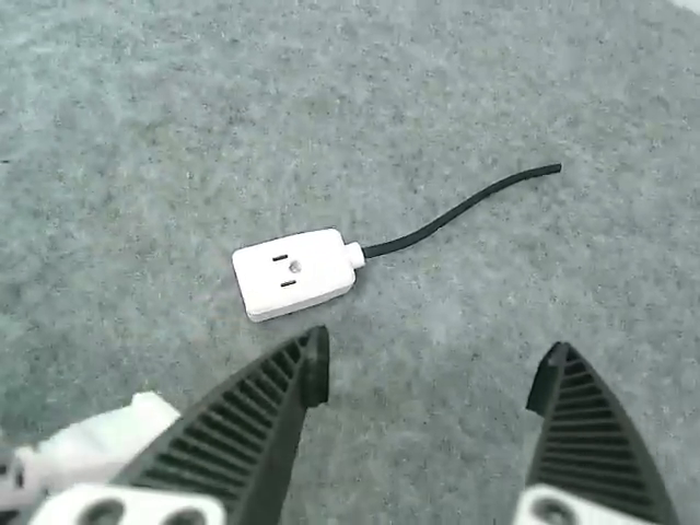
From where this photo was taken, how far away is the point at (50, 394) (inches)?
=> Roughly 7.9 in.
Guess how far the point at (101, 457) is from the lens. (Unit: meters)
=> About 0.112 m from the camera.
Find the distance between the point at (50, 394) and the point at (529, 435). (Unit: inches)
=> I get 7.9 in.
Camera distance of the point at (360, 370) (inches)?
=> The point at (360, 370) sits about 8.6 in away.
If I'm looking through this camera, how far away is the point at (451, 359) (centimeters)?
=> 22.6 cm or so.
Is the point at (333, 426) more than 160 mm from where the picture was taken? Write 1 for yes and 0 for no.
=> 1
